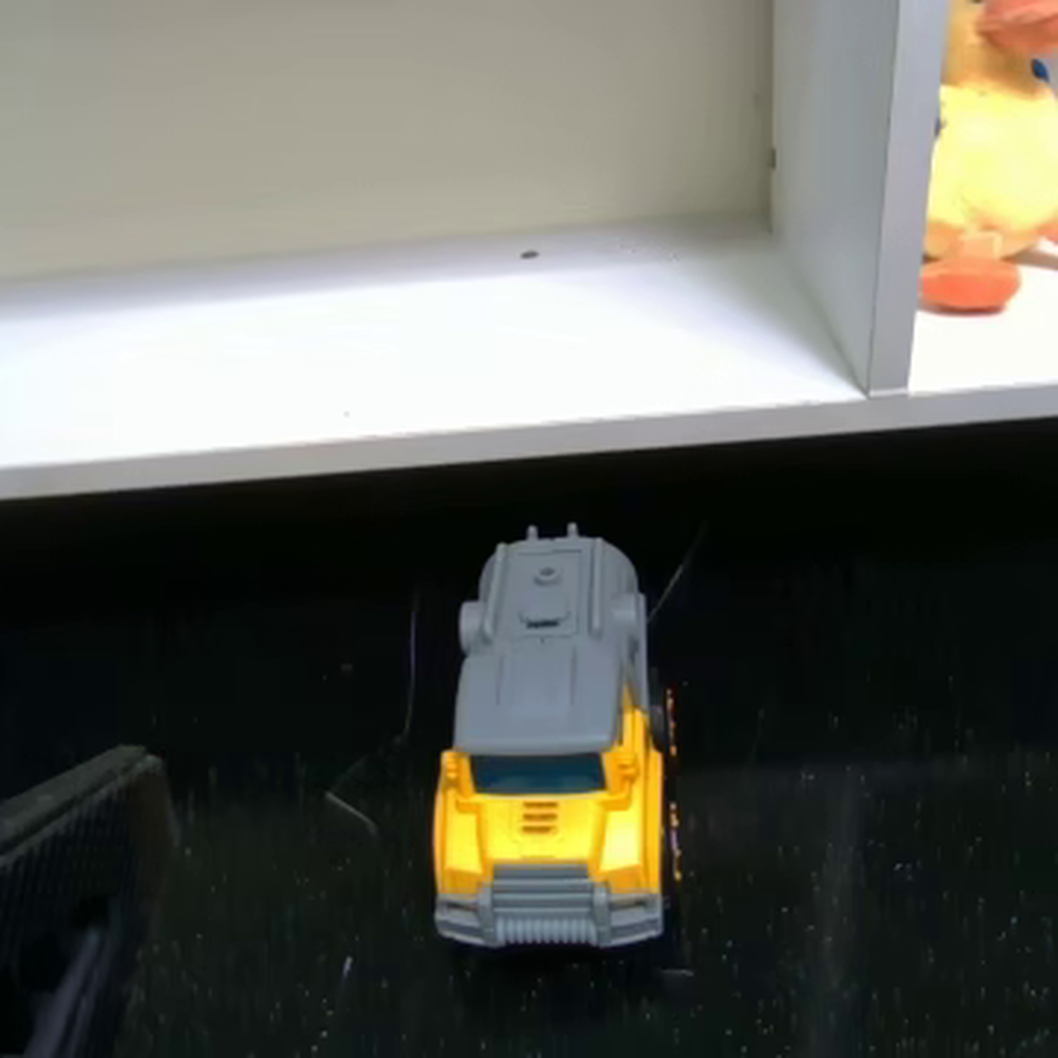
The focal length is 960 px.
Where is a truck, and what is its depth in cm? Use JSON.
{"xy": [559, 818], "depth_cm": 22.7}
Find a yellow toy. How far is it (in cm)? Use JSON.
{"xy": [1009, 151], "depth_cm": 34.4}
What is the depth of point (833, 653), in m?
0.340
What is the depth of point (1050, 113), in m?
0.348
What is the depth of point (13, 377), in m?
0.366
